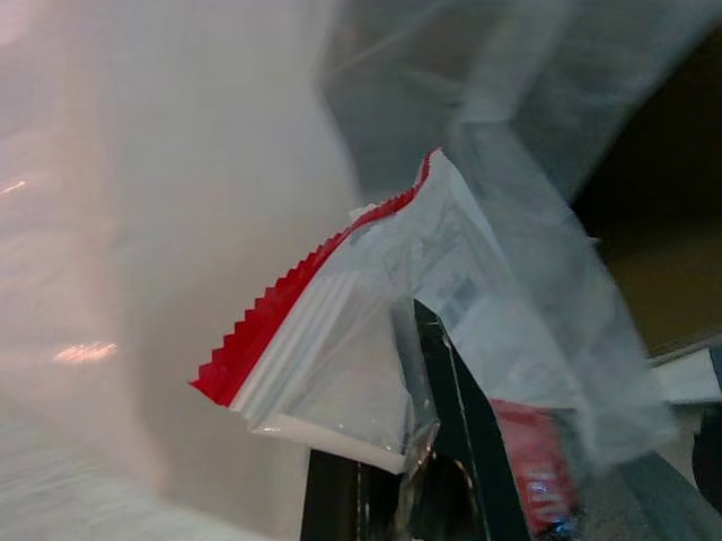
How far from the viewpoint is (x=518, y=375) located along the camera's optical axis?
0.133m

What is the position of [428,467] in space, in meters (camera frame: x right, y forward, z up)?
(0.009, 0.063, -0.027)

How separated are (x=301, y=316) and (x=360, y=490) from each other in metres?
0.027

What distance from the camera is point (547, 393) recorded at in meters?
0.134

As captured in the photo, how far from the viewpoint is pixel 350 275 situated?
0.082 m

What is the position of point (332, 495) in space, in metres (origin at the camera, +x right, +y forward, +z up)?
(-0.004, 0.061, -0.030)

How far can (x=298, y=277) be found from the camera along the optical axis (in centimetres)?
7.8

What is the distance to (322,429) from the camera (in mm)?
64

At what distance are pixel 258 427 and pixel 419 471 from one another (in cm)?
2.3

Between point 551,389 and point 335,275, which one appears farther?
point 551,389

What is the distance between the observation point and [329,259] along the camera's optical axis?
3.19 inches

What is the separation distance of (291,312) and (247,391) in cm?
1.5

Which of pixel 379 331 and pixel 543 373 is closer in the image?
pixel 379 331

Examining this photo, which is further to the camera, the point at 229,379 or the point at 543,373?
the point at 543,373

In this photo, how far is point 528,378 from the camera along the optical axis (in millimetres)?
134

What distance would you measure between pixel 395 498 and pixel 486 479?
1.3 cm

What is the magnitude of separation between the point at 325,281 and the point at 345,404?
2.1cm

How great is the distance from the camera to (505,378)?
13.2 cm

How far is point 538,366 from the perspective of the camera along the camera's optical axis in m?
0.136

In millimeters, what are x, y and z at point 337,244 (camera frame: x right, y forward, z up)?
(-5, 88, 5)

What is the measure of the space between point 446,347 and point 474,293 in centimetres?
5.3
